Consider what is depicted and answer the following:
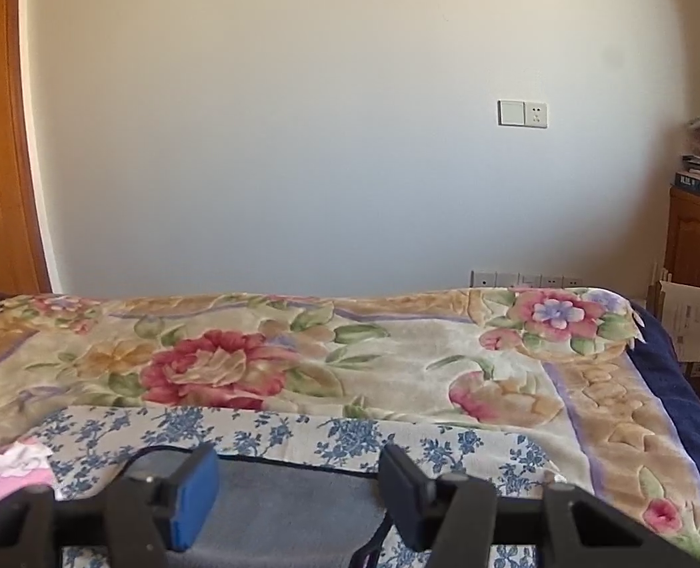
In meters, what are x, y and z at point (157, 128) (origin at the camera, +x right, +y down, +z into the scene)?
(-0.694, -0.595, 1.672)

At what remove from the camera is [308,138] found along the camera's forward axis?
1.635 m

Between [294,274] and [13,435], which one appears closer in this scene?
[13,435]

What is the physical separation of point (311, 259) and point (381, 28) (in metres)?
0.852

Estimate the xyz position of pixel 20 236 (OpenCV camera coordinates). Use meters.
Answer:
(-1.338, -0.232, 1.699)

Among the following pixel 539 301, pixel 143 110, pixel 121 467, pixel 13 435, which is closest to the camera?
pixel 121 467

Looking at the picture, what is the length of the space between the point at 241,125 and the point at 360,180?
0.455m

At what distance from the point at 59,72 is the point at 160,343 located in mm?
1484

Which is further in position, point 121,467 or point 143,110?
point 143,110

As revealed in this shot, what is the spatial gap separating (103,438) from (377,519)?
14.62 inches

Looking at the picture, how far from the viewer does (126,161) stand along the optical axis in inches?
67.91

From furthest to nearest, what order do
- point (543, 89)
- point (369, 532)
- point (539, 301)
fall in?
1. point (543, 89)
2. point (539, 301)
3. point (369, 532)

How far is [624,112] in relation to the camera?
4.773 feet

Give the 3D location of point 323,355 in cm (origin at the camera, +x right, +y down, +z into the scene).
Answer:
(-4.4, 11.9, 82.3)

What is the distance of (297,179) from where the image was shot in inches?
66.20

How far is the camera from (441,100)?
1544 mm

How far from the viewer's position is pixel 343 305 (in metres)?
0.978

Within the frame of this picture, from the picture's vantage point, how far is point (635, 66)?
4.584 ft

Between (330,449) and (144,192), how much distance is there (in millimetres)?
1534

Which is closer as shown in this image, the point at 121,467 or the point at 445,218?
the point at 121,467

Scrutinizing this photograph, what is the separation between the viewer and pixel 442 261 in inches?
67.00

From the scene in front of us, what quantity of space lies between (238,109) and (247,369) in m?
1.158

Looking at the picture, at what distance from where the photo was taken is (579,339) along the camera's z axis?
2.665ft
